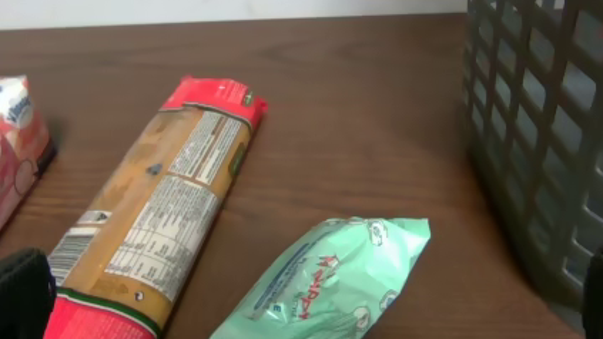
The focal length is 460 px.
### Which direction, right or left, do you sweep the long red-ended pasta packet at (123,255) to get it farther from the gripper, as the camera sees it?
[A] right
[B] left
B

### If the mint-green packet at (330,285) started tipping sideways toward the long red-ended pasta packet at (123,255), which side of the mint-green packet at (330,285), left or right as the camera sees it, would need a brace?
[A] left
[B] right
A

